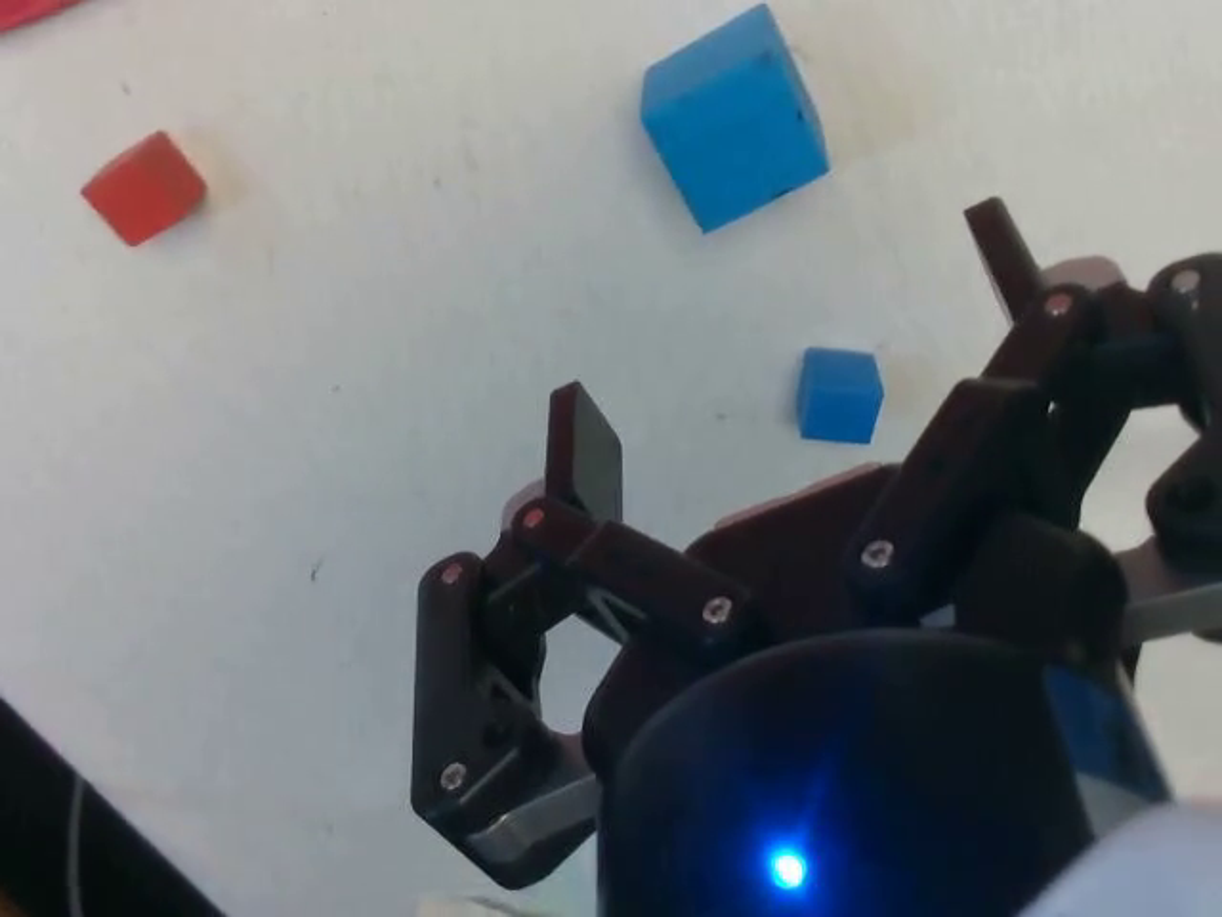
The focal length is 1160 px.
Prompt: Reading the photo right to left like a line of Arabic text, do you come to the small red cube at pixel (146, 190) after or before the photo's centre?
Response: after

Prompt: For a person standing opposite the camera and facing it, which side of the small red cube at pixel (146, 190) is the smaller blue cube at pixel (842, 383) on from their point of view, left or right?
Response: left

